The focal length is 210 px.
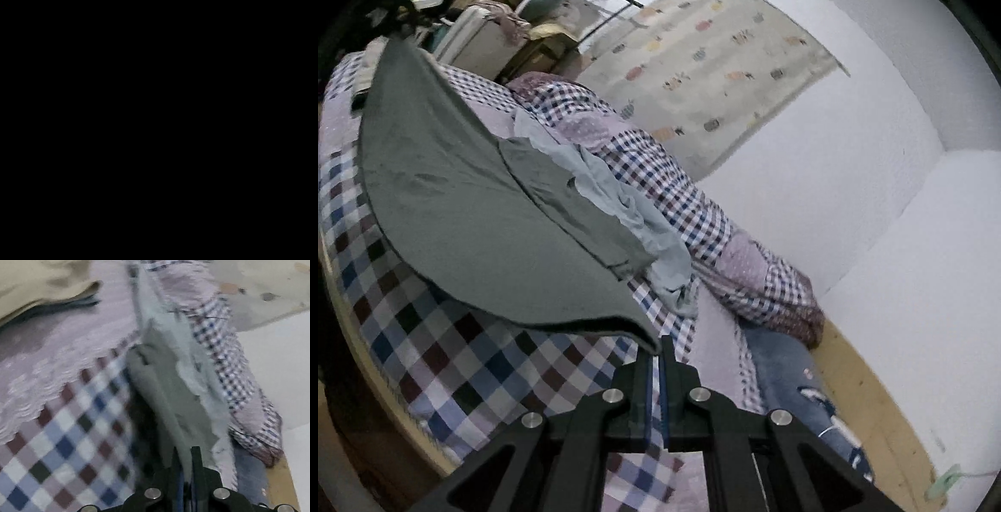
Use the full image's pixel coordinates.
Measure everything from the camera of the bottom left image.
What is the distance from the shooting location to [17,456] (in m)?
0.190

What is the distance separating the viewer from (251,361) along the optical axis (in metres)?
1.450

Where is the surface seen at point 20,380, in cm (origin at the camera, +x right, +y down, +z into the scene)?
(-15.7, -0.9, 20.2)

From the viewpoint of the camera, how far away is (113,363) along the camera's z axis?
36.5 cm

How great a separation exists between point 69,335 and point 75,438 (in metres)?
0.146

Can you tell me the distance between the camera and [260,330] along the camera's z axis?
1322mm

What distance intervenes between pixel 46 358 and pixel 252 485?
1286 millimetres

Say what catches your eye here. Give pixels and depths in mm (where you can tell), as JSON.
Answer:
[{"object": "folded beige garment", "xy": [10, 263]}, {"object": "bed", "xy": [21, 401], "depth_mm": 200}, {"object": "pale blue garment", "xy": [195, 367], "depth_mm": 920}]

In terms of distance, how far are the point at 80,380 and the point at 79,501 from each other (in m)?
0.168

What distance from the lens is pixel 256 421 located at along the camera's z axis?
1.172 m

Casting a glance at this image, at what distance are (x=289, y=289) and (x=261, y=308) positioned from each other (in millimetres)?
272

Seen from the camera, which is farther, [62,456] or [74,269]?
[74,269]

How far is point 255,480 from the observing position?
111.5 centimetres

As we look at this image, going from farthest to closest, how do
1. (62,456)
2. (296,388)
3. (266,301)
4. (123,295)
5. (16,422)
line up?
(296,388) → (266,301) → (123,295) → (62,456) → (16,422)

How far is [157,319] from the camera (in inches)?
26.46

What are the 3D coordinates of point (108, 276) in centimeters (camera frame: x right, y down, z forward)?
(-13.0, -28.9, 48.0)

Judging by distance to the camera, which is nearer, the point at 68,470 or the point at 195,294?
the point at 68,470

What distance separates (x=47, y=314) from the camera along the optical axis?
0.806 ft
